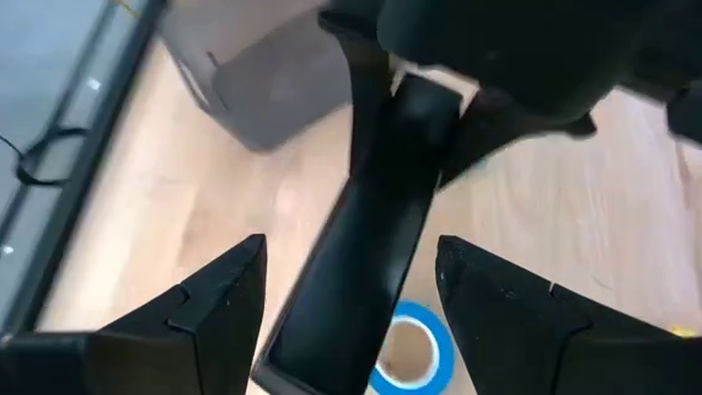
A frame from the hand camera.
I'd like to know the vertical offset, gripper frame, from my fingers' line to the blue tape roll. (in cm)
down by 11.9 centimetres
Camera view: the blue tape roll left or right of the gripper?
right
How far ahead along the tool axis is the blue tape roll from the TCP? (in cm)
12.0 centimetres
